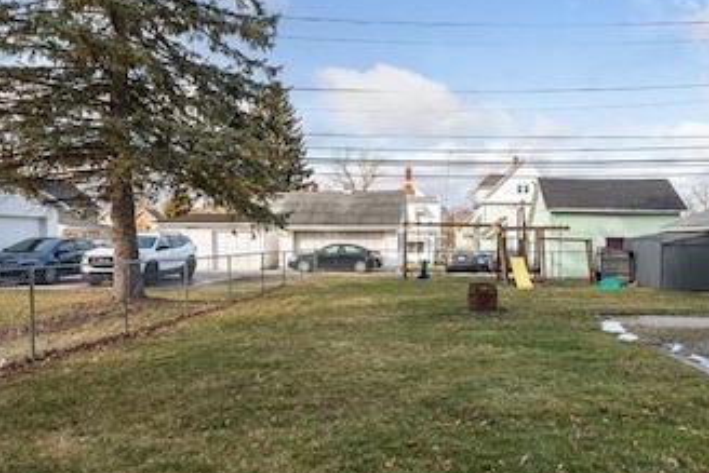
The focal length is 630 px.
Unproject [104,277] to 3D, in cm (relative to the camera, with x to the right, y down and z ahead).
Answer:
(-733, 126, 2082)

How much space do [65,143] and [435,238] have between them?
31404 mm

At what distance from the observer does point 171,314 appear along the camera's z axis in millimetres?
13448

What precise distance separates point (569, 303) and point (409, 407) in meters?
11.3

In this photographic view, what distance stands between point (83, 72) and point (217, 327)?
667 centimetres

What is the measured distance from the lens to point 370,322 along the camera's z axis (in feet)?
39.1

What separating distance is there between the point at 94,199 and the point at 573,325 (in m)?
11.2

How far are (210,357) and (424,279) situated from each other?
53.8 feet

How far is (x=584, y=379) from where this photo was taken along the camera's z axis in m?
6.80

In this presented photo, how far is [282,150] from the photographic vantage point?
54.8ft

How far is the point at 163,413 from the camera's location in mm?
5898

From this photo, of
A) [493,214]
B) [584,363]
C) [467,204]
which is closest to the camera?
[584,363]

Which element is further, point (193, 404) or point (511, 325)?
point (511, 325)

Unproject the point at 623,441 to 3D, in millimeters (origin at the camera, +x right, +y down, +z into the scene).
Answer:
(2084, 1594, 4575)

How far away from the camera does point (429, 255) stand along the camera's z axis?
39.2 metres

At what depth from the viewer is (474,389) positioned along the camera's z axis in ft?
21.0

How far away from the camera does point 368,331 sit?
10.8 meters

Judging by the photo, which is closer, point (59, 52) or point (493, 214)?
point (59, 52)

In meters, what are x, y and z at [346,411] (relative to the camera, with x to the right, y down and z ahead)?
(-0.03, 1.58, 5.76)

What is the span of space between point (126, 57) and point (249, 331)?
6731mm

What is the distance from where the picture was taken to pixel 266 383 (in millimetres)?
6969

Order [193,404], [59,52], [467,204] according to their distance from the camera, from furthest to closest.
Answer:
1. [467,204]
2. [59,52]
3. [193,404]

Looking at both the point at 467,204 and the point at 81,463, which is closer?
the point at 81,463
